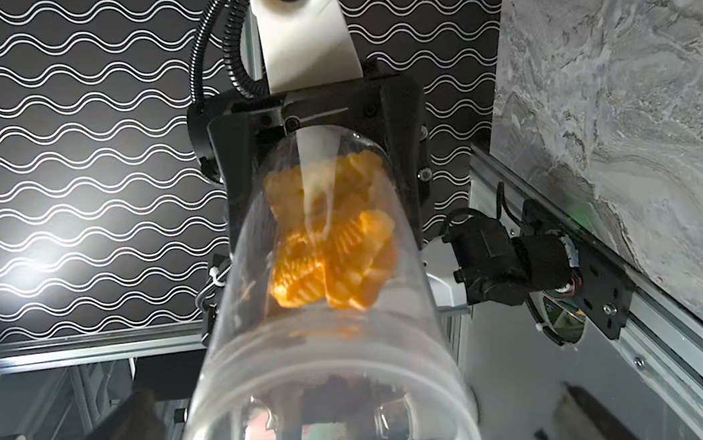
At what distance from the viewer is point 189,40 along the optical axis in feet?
2.140

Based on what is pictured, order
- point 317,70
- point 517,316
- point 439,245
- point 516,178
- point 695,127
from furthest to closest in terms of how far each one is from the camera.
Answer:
1. point 517,316
2. point 516,178
3. point 439,245
4. point 695,127
5. point 317,70

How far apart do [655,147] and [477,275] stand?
20.7cm

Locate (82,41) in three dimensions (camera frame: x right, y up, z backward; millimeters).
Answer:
(-387, 241, -630)

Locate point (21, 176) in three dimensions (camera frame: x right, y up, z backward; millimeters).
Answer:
(-504, 66, -695)

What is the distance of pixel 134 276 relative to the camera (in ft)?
2.596

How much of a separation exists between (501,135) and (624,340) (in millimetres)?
333

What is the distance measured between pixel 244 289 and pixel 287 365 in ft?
0.119

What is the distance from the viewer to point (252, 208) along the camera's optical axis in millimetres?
159

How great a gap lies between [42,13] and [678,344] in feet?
2.748

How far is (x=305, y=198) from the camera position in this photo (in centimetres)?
14.4

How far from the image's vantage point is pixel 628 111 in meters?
0.429

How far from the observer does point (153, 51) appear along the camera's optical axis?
650 mm

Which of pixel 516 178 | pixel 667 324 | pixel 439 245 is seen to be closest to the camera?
pixel 667 324

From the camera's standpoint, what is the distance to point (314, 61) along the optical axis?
8.50 inches

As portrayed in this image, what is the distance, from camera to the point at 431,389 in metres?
0.087

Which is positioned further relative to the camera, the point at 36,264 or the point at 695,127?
the point at 36,264

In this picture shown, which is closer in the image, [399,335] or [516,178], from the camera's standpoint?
[399,335]

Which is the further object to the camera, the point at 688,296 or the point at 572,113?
the point at 572,113

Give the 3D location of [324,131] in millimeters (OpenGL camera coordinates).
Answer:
(-11, 35, -183)

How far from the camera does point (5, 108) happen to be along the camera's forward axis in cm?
65.2

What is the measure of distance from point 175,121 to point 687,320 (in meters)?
0.680

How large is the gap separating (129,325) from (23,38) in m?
0.464
